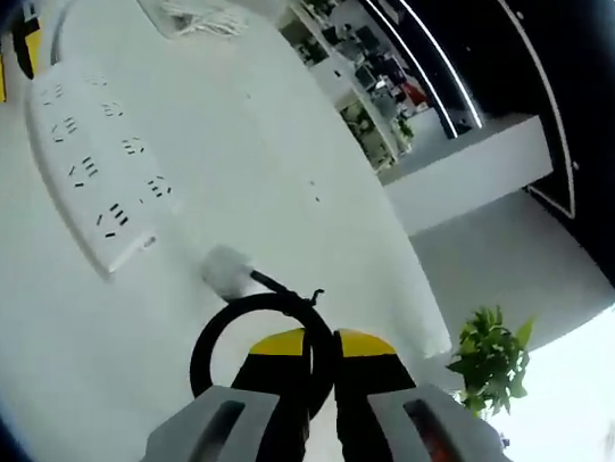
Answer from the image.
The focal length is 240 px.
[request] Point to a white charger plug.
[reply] (x=227, y=269)
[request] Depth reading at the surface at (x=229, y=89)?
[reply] 0.34 metres
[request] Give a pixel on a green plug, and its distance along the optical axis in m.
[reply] green plug not visible
